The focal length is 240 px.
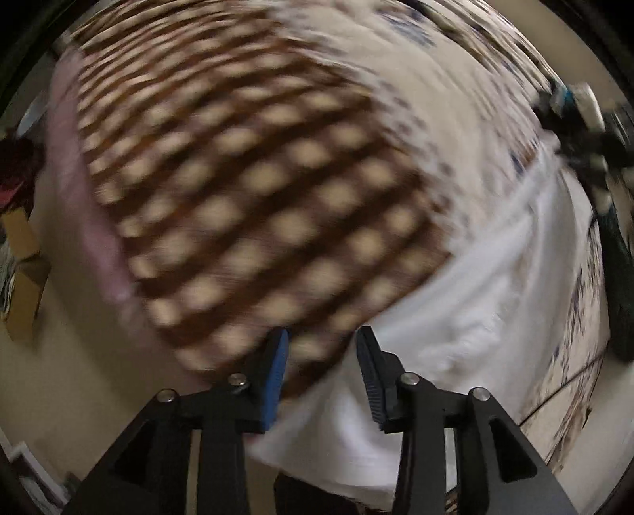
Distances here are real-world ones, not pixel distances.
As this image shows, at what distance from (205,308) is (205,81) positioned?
0.417 ft

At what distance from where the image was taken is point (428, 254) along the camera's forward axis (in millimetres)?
127

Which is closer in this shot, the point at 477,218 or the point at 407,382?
the point at 407,382

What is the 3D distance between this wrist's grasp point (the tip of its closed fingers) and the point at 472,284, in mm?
100

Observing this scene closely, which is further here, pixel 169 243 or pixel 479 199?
pixel 479 199

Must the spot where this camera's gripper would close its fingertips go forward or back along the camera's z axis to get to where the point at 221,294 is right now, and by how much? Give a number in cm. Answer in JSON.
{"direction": "back", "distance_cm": 2.9}

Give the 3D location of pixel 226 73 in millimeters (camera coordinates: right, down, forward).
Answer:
(-54, -114, 102)

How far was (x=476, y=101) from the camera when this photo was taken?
146 mm

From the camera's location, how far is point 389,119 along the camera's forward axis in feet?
0.407

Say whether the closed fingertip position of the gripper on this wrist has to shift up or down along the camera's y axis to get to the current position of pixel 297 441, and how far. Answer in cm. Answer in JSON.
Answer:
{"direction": "down", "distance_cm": 5.7}

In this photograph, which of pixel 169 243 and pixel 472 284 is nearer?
pixel 169 243

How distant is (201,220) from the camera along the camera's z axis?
0.099 m

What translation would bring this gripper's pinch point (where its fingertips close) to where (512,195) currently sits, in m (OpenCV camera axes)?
(0.160, -0.094, 0.018)

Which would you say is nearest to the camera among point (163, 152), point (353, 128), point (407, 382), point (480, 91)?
point (407, 382)

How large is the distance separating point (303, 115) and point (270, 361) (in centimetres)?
12.0

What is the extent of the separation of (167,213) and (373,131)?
4.59 inches

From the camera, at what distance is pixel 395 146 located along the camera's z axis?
0.123 m

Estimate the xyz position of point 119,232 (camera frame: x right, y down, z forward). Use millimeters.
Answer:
(-97, -17, 89)

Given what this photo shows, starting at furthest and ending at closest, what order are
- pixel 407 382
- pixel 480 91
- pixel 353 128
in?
pixel 480 91 > pixel 353 128 > pixel 407 382

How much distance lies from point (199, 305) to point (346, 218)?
0.080 meters

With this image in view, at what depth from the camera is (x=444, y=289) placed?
0.128m

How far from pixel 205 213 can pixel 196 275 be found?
28 millimetres

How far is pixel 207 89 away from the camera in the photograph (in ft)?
0.326

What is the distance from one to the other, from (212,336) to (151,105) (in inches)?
5.25

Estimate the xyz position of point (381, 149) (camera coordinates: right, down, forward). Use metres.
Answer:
(0.035, -0.065, 0.121)

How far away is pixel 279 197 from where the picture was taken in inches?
4.25

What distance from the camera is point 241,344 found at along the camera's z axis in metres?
0.103
